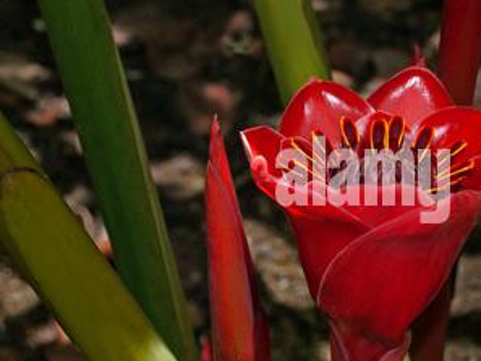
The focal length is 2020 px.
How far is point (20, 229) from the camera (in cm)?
73.9
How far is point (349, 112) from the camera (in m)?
0.770
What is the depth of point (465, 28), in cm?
82.2
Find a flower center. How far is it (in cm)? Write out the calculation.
Position in the image: (383, 156)
Opposite edges: (289, 143), (473, 162)
Apparent size = √((473 - 289)² + (162 - 143)²) = 185 px
Physical size ≈ 6.8 cm
Depth = focal length × physical size / apparent size = 2020 × 6.8 / 185 = 74.2 cm
